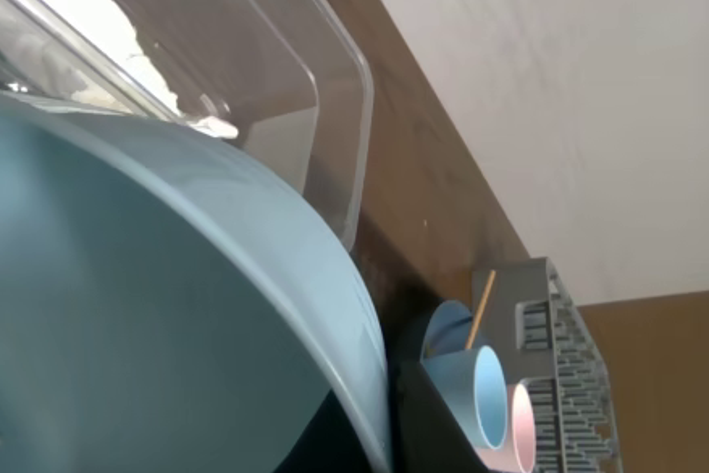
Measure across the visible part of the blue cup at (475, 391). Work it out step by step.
True size: about 8.5 cm
Endpoints: (455, 352), (502, 444)
Apparent size = sqrt((502 - 455)^2 + (444 - 352)^2) = 103 px
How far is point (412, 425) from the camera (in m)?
0.069
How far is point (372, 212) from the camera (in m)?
0.490
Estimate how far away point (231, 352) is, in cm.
10.6
